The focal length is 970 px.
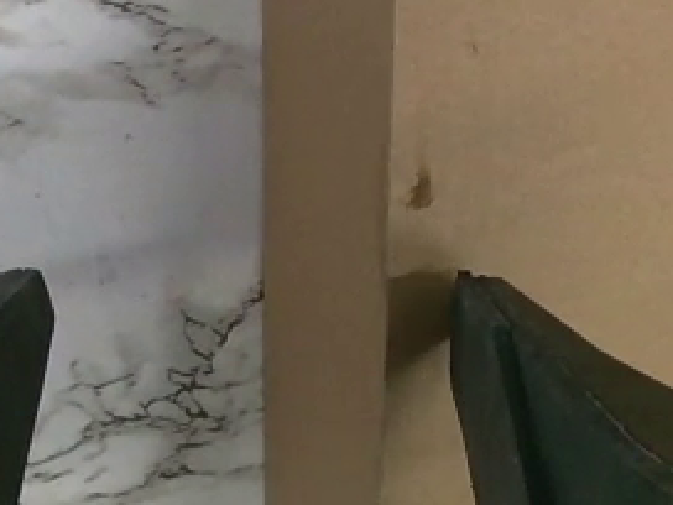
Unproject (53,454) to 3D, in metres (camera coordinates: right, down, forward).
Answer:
(-0.059, 0.042, 0.203)

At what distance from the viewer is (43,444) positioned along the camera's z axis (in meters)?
0.202

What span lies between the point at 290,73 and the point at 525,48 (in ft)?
0.161

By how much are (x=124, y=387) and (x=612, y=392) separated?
0.426 ft

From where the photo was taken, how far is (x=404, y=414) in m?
0.160

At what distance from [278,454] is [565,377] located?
120mm

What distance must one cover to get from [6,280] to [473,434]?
6.9 centimetres

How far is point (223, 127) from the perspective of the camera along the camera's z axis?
0.644 ft

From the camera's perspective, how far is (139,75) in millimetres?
186

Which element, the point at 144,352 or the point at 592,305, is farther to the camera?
the point at 144,352

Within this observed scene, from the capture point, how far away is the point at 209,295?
206mm

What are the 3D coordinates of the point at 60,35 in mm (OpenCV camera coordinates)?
(-52, -41, 179)

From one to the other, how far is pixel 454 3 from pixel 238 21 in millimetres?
62

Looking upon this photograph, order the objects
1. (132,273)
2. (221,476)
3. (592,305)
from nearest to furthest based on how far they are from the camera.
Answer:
(592,305) → (132,273) → (221,476)

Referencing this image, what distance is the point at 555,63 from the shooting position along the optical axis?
5.94 inches

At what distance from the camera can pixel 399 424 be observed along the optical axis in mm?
160

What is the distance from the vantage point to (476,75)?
0.147 metres

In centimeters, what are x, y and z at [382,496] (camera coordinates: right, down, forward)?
(0.7, 4.0, 16.3)

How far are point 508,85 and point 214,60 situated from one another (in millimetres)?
67

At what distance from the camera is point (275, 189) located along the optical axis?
0.196 m

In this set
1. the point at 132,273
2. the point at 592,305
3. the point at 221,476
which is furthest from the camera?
the point at 221,476
